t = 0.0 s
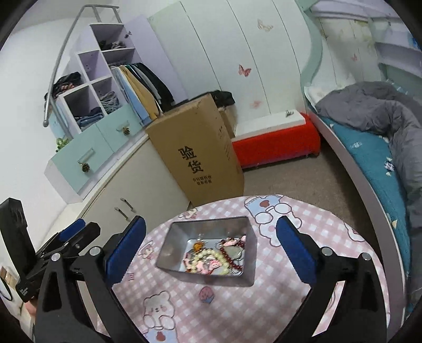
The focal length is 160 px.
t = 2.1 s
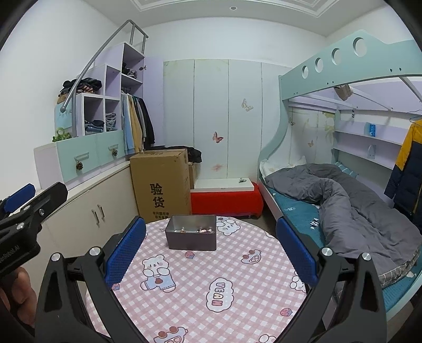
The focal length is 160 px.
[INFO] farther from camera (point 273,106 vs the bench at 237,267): point 273,106
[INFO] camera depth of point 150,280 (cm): 31.7
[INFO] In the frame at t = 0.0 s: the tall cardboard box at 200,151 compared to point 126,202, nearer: point 126,202
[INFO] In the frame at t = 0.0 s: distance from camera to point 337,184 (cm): 96.5
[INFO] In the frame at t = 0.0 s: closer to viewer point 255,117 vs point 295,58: point 295,58
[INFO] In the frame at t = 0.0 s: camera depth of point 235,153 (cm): 138.6
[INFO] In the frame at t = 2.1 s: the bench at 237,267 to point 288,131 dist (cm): 183.1
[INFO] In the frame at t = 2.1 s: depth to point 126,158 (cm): 136.4
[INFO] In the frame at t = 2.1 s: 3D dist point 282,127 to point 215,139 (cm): 82.0
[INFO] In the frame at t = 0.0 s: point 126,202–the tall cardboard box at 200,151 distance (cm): 56.8
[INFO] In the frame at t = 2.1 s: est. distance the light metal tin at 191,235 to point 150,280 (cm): 16.9
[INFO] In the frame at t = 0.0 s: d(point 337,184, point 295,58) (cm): 114.6
